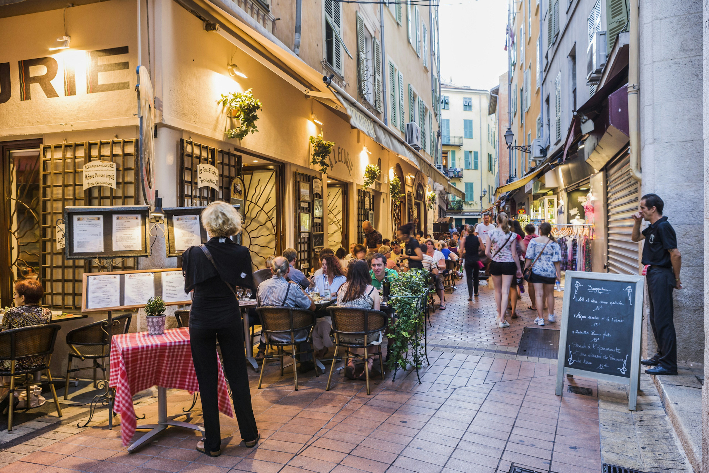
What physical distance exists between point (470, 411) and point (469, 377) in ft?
3.29

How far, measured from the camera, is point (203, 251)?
3.49 m

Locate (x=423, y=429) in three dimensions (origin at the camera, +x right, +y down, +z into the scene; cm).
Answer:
(56, 158, 395)

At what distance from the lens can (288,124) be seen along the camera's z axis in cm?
845

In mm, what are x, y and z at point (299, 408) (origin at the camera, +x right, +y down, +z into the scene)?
(-505, 1593, 4469)

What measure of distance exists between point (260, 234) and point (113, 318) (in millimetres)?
3902

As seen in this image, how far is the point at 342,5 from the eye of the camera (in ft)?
37.3

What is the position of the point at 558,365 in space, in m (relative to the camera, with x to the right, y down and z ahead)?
(1.99, 1.26, 4.73)

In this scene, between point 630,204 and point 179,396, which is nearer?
point 179,396

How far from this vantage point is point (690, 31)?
5.15 meters

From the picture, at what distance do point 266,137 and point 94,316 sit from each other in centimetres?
359

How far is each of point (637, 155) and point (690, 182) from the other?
0.80 meters

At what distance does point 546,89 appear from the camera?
675 inches

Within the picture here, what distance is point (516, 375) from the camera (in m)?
5.40

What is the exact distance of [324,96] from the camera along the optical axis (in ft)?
28.4

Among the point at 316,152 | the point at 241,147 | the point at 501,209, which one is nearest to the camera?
the point at 241,147

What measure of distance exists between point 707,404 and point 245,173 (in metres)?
7.61

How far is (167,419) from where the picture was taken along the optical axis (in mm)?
4074

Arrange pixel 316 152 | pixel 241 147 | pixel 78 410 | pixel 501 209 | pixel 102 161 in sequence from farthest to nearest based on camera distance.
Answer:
pixel 501 209 → pixel 316 152 → pixel 241 147 → pixel 102 161 → pixel 78 410

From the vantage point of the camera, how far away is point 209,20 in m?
5.94

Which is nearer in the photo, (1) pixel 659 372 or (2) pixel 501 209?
(1) pixel 659 372

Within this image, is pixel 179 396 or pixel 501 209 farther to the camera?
pixel 501 209

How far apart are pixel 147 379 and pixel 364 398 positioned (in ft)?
6.59
